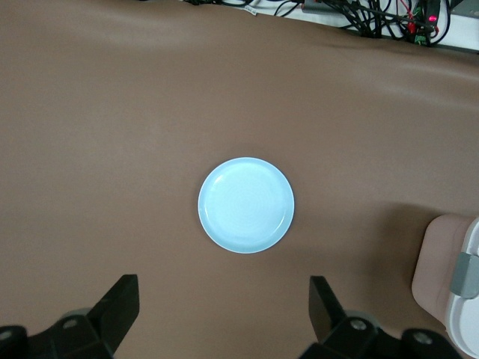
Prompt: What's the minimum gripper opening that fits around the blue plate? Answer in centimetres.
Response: 18.5 centimetres.

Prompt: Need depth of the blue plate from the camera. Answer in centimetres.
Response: 57.4 centimetres.

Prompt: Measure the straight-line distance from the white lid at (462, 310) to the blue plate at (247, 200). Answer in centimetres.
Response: 38.6 centimetres.

